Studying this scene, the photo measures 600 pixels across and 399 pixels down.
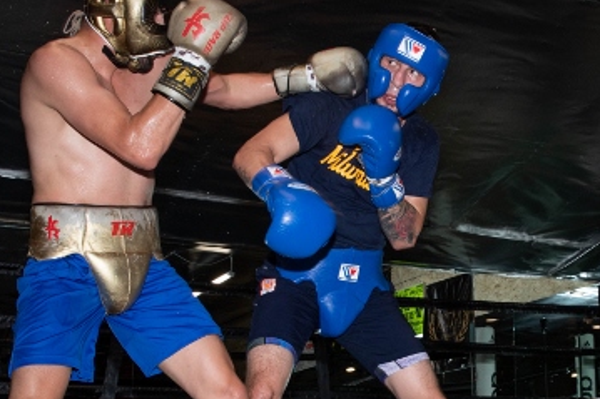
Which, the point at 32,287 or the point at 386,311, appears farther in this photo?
the point at 386,311

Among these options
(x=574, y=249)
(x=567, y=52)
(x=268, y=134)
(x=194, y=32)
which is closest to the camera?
(x=194, y=32)

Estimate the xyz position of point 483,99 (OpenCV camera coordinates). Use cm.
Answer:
(86, -47, 509)

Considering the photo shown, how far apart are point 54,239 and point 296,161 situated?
0.95 metres

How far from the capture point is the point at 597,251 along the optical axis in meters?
6.77

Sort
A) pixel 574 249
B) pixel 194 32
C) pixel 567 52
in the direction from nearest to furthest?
pixel 194 32 → pixel 567 52 → pixel 574 249

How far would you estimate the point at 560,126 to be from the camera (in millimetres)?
5398

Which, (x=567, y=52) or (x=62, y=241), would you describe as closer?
(x=62, y=241)

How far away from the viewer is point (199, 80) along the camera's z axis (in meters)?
2.18

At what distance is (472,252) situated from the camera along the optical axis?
21.9 feet

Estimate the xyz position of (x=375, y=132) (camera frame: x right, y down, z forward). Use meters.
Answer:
(0.19, -0.17, 2.72)

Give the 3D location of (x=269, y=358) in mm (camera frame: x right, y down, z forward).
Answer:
(-77, 407, 2774)

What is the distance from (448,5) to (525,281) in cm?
385

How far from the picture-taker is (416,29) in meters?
3.01

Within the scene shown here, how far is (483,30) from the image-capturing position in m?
4.63

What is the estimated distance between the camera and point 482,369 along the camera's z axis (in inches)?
299

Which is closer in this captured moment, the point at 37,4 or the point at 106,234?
the point at 106,234

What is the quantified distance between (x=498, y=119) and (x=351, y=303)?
2.61 m

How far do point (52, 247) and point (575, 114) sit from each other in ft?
11.8

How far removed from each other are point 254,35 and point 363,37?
17.9 inches

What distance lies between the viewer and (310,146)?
116 inches

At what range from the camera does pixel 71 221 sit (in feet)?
7.62

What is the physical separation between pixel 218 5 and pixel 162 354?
0.75 m
